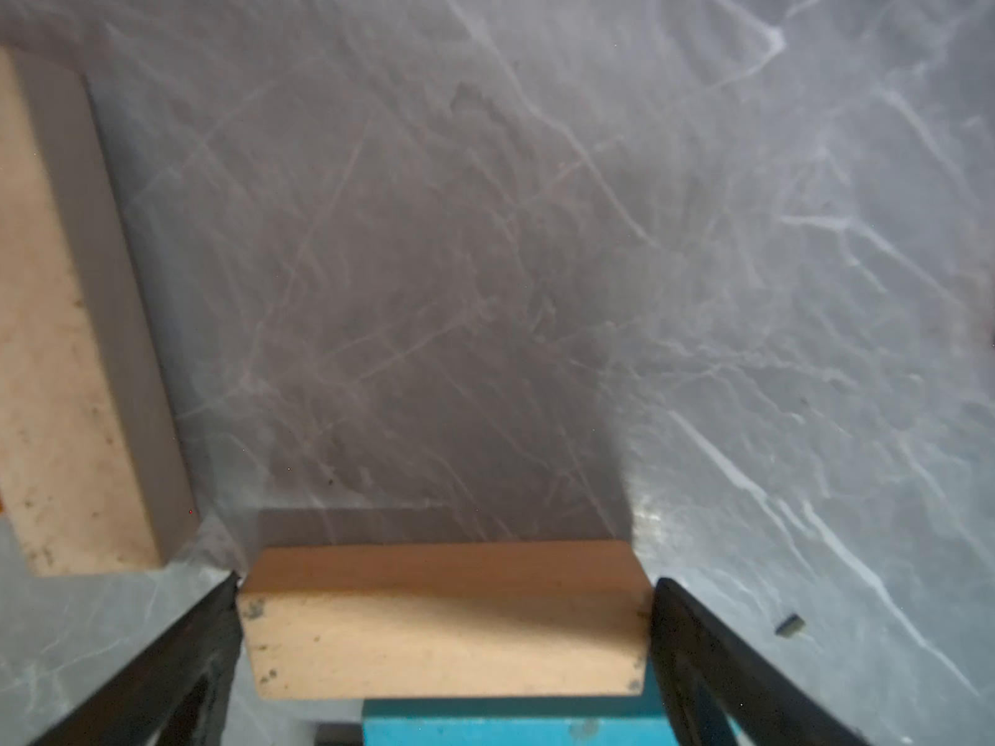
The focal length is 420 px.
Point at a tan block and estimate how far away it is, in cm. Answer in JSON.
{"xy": [418, 620], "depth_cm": 8.9}
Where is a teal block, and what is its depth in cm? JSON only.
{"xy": [526, 721], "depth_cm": 9.8}
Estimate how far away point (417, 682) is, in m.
0.094
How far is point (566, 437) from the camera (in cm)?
9.4
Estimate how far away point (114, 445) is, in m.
0.078
